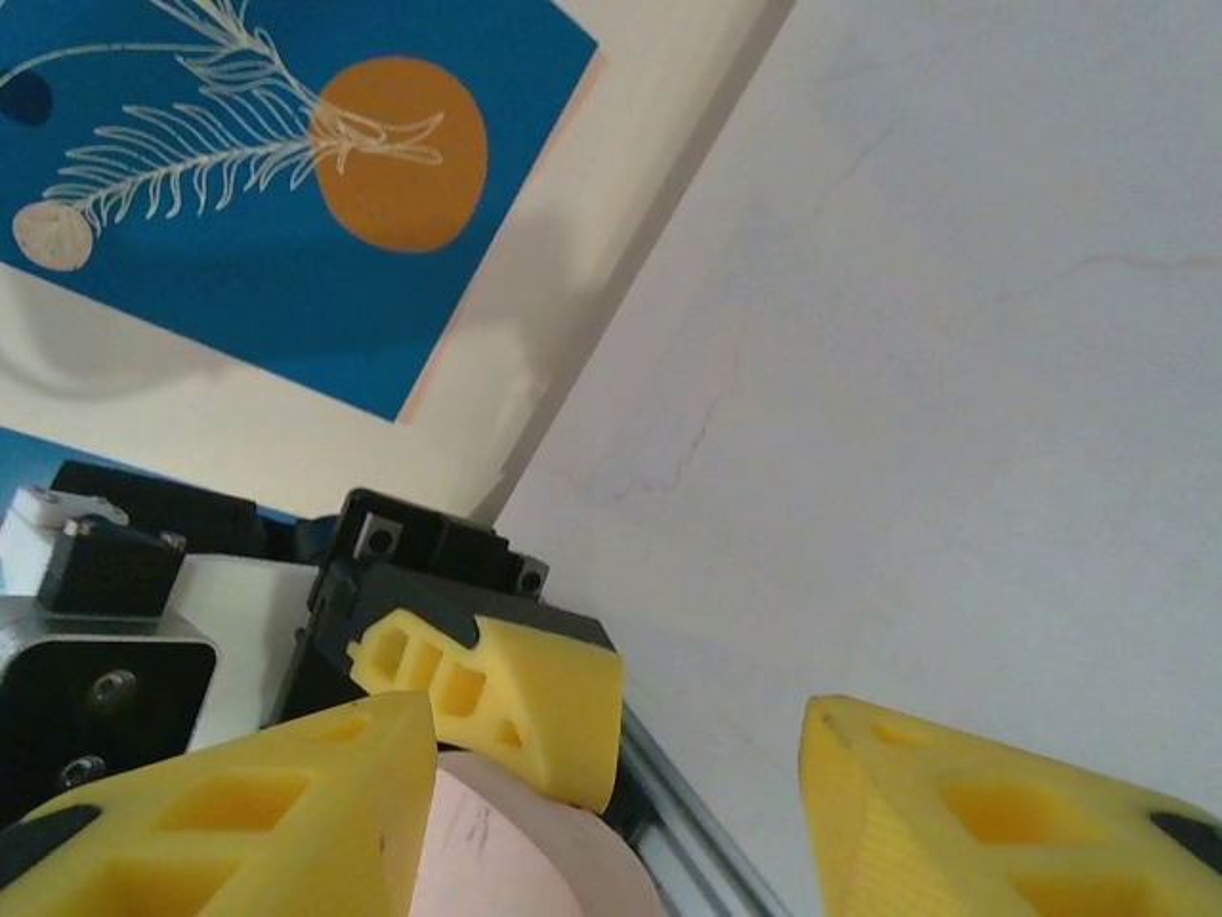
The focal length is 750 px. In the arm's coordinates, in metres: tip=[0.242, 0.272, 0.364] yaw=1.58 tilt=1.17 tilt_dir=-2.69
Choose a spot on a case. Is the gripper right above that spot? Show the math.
Case: at (516, 860)
Spot straight below the gripper: (1211, 844)
Error right in the picture ≈ -0.031 m
Error up in the picture ≈ -0.015 m
Picture right, in the arm's axes = (cos(yaw), sin(yaw)) = (cos(1.58), sin(1.58)) = (-0.009, 1.000)
Picture up, in the arm's axes = (-sin(yaw), cos(yaw)) = (-1.000, -0.009)
Move = error right × picture right + error up × picture up = -0.031 × (-0.009, 1.000) + (-0.015) × (-1.000, -0.009) = (0.015, -0.031) m
Target = tip + move = (0.242, 0.272) + (0.015, -0.031) = (0.257, 0.241) m
Distance to move = √(0.015² + (-0.031)²) = 0.034 m
Lined up (within 0.02 m)? 0.034 ≥ 0.02, so no
